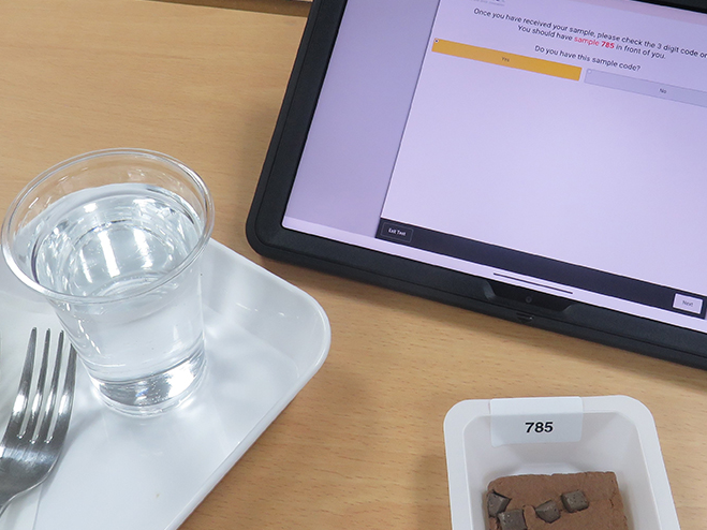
Not the length, the width: how wide is the fork tine at [24, 389]?
0.4 cm.
Give me a length estimate for the glass of water at [120, 267].
1: 29.1 cm
2: 17.3 cm
3: 10.3 cm
3
How wide does the glass of water at [120, 267] measure?
1: 6.9 cm
2: 12.1 cm
1
How far does the brownie piece at [556, 515] lie from the point of view of this shot?
1: 34.4 cm
2: 71.3 cm
1
